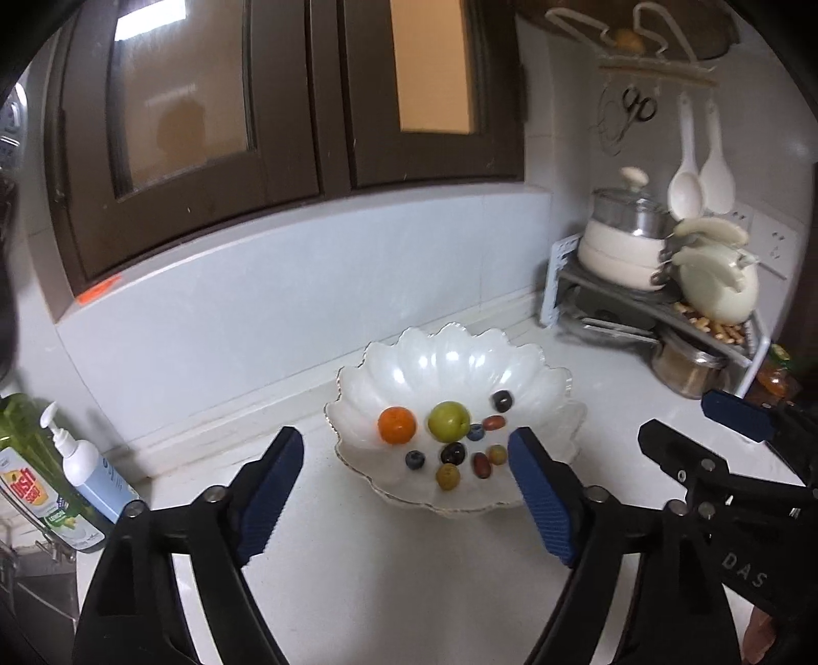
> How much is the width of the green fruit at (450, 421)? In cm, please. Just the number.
4.7
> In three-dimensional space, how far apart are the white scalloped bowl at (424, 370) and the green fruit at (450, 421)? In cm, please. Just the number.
11.8
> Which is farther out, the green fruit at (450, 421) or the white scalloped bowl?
white scalloped bowl
